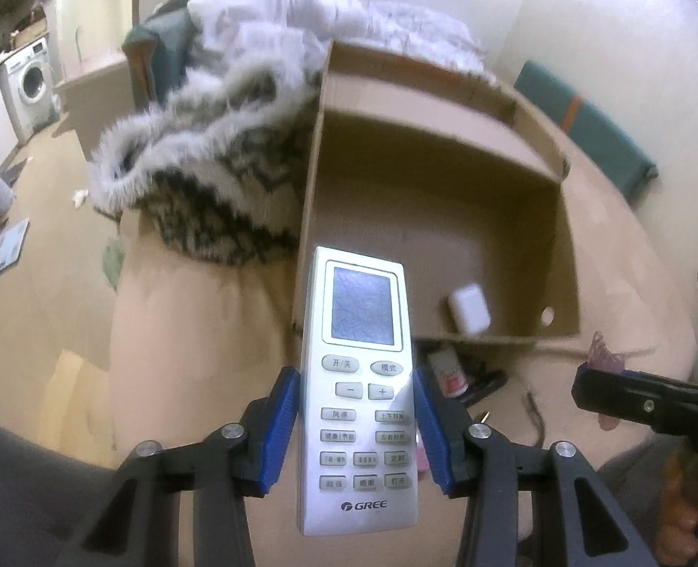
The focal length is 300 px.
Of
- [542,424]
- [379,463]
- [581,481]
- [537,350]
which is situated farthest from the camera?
[537,350]

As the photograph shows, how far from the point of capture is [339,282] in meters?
0.125

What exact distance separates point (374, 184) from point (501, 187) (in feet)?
0.497

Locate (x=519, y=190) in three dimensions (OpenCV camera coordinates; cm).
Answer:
(20.3, -11.4, 30.6)

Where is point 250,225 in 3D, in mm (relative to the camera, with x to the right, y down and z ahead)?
(-96, -57, 278)

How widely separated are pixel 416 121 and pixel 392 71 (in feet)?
0.516

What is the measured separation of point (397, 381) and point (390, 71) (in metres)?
0.394

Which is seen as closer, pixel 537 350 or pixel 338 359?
pixel 338 359

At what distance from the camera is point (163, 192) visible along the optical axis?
10.30 inches

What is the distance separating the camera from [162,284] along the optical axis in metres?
0.272

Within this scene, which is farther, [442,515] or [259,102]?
[259,102]

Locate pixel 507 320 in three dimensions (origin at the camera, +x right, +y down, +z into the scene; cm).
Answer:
(19.3, 4.4, 32.7)

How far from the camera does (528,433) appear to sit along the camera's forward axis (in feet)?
0.834

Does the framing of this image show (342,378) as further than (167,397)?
No

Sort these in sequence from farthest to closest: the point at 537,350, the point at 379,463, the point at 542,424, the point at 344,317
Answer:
the point at 537,350
the point at 542,424
the point at 344,317
the point at 379,463

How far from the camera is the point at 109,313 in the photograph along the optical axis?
708 mm

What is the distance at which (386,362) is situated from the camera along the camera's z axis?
11.2 centimetres

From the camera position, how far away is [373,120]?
0.772 feet

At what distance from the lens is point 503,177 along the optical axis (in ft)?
0.951

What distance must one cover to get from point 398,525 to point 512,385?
0.260m

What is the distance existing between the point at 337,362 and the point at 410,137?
22.6 centimetres

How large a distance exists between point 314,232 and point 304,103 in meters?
0.139

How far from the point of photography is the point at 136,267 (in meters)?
0.277
